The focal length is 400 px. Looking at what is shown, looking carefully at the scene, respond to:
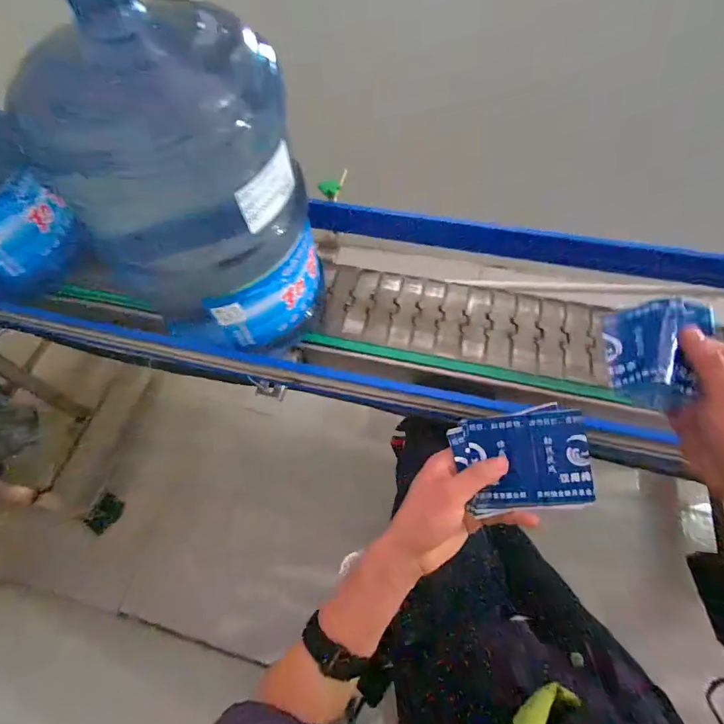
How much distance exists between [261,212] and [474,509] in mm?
366

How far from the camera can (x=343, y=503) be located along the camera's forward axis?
1.519 metres

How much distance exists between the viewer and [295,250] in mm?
532

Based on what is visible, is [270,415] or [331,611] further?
[270,415]

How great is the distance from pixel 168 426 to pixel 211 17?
1.302m

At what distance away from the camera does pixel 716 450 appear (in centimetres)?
32.5

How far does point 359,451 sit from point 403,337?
97.6 cm

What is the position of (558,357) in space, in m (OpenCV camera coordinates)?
(0.303, -0.006, 0.630)

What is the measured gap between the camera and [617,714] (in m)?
0.398

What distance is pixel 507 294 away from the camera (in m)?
0.690

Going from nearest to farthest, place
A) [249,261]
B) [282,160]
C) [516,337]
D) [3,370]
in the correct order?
[282,160], [249,261], [516,337], [3,370]

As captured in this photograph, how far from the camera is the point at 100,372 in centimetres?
132.3

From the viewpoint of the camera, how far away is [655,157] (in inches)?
35.85

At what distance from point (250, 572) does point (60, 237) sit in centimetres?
121.1

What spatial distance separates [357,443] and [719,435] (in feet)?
4.224

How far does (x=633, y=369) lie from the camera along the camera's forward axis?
1.069ft

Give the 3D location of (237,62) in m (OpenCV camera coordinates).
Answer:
(-0.124, -0.297, 0.410)

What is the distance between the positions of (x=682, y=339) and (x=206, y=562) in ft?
4.993

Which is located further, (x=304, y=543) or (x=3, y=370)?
(x=304, y=543)

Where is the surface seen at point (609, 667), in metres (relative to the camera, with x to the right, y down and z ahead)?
(0.279, 0.345, 0.449)

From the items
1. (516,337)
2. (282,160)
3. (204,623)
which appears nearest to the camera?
(282,160)

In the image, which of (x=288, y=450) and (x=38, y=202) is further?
(x=288, y=450)

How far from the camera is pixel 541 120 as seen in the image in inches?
43.55
